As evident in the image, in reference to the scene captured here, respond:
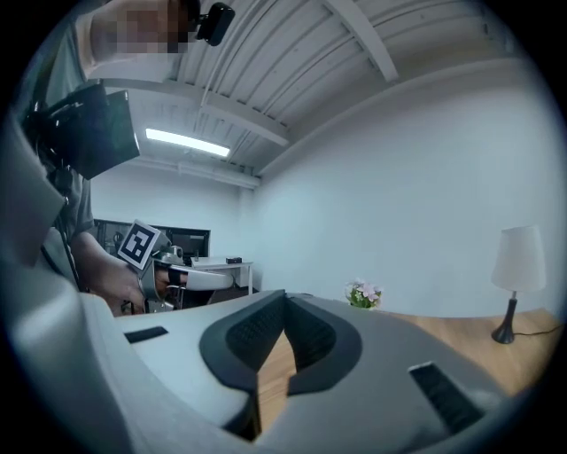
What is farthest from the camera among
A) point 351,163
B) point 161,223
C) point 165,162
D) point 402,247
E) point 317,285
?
point 161,223

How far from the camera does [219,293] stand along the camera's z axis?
2.504 meters

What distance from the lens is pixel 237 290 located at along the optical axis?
2744 mm

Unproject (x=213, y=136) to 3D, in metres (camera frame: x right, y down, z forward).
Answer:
(-1.226, -1.556, 1.957)

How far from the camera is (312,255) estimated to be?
159.6 centimetres

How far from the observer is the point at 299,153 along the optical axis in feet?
6.079

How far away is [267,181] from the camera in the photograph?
2.534m

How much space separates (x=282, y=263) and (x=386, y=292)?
4.725 feet

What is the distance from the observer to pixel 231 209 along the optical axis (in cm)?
322.0

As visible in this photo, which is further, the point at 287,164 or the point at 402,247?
the point at 287,164

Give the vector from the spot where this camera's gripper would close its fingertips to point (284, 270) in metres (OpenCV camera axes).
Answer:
(0.035, 0.645, 1.868)

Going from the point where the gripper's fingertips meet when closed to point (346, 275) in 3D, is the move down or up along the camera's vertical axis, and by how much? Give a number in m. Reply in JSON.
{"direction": "down", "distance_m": 0.454}

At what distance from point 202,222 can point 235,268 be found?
1.334 meters

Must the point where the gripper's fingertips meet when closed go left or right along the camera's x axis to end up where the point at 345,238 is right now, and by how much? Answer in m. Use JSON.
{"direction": "right", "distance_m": 0.630}

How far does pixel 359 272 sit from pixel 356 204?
0.651 metres

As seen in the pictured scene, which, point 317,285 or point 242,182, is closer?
point 317,285

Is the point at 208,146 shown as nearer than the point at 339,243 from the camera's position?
No

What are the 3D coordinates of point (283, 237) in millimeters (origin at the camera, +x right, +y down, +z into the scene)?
(14, 190, 2043)

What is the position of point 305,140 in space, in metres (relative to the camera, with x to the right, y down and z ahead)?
(0.311, -1.179, 1.693)

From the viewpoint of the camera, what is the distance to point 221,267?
1.993 m

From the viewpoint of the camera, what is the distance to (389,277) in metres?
0.919

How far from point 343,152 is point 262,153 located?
1789mm

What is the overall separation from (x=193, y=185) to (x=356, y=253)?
335.1cm

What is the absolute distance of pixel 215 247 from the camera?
2.966m

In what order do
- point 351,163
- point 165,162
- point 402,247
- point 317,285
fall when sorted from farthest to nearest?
point 165,162 → point 317,285 → point 351,163 → point 402,247

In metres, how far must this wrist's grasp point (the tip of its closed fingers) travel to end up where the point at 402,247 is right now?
1.233

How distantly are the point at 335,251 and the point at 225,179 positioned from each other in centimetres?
239.9
